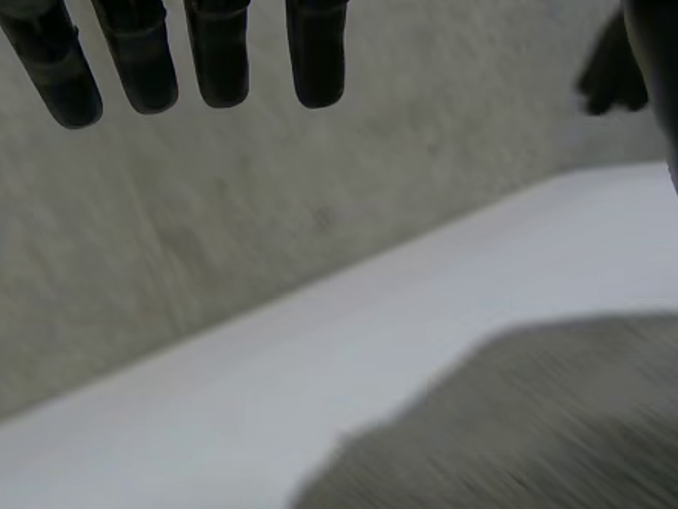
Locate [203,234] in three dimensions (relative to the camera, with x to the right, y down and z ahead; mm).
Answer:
(-184, -27, 820)

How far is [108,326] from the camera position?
77.2 centimetres

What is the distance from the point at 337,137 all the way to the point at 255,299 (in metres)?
0.27

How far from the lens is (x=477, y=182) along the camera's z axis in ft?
3.44

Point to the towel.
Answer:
(592, 474)

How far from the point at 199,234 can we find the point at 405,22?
1.474 ft

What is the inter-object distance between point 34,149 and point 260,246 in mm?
313

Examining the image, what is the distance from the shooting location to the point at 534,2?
103.8 cm

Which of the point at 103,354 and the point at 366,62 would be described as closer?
the point at 103,354

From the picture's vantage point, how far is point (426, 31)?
0.95 meters

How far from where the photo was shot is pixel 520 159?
1092 mm

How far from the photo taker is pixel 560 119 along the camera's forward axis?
1124 mm

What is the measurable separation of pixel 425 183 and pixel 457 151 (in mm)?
83

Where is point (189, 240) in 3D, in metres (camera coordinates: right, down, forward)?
(-0.201, -0.018, 0.811)

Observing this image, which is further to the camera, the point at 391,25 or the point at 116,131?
the point at 391,25

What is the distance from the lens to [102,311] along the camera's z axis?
0.77m

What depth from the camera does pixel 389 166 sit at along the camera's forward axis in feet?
3.13
